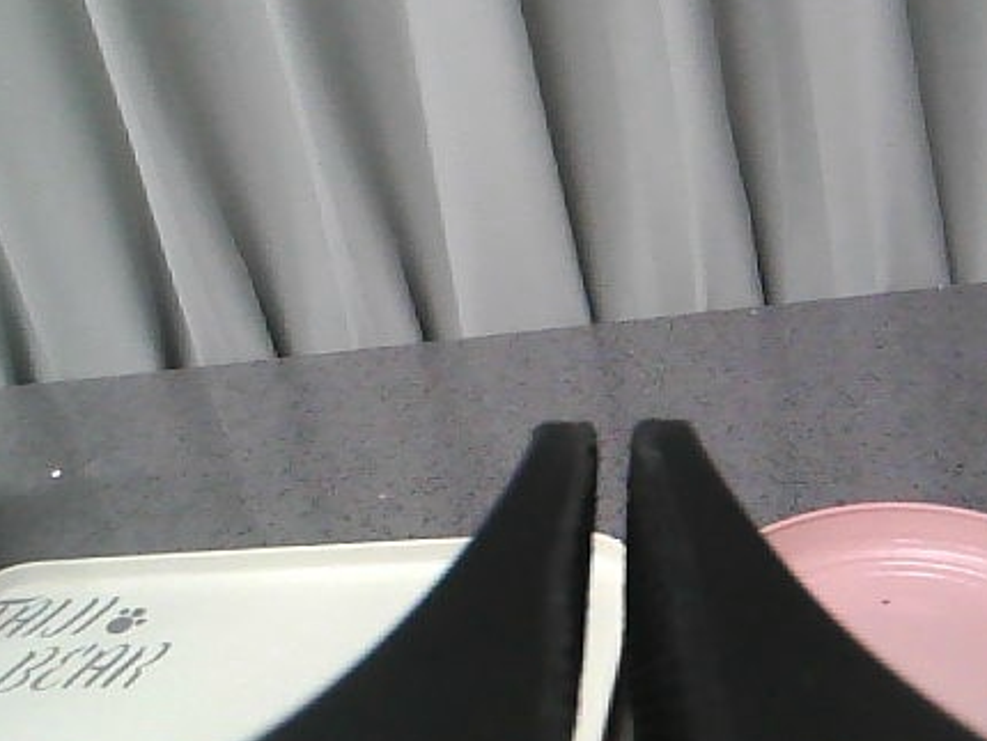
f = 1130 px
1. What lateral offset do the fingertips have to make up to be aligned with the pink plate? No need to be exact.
Right 158 millimetres
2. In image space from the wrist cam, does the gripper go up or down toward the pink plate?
Down
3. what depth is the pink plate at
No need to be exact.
Approx. 479 millimetres
